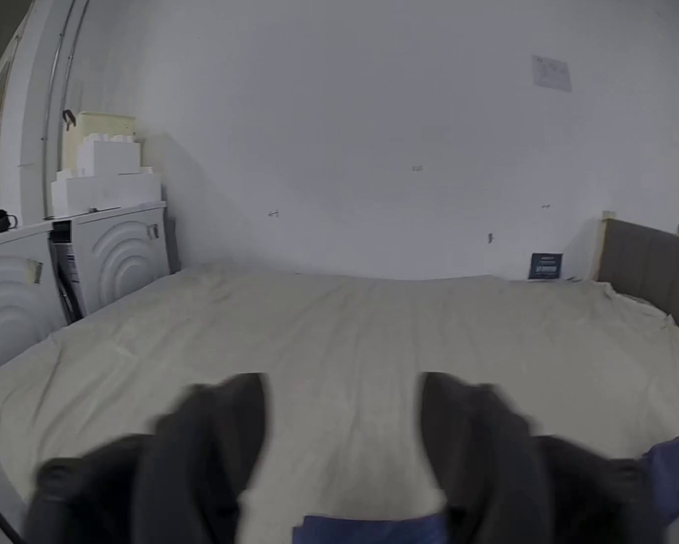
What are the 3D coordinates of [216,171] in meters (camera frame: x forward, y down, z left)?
(1.245, -0.493, 0.616)

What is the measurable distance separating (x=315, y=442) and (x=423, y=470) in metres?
0.168

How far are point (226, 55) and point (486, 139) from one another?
4.319ft

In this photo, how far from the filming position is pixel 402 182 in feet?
3.622

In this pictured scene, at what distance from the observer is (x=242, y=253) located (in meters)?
1.338

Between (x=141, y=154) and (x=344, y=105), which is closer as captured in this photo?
(x=344, y=105)

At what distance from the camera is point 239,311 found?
817mm

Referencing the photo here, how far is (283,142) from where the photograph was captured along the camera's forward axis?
1145mm

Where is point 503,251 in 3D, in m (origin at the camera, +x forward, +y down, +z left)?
(1.101, -0.081, -0.727)

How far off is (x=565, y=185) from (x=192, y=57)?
2000 mm

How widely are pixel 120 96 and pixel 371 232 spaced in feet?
6.107

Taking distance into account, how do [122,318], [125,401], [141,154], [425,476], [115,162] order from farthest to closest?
[141,154]
[115,162]
[122,318]
[125,401]
[425,476]

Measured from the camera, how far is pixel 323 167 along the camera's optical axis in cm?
114.8

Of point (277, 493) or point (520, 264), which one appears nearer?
point (277, 493)

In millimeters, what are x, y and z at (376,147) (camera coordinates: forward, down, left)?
(1081, -519, -155)

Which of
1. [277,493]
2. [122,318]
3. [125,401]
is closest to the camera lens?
[277,493]

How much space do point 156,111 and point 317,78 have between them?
0.983 metres

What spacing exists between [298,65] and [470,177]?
912 millimetres

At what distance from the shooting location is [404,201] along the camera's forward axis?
3.689 ft

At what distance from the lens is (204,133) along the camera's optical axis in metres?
1.198

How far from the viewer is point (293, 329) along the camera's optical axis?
725mm

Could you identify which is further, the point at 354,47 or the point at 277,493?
the point at 354,47

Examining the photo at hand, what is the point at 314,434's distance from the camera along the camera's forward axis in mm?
400
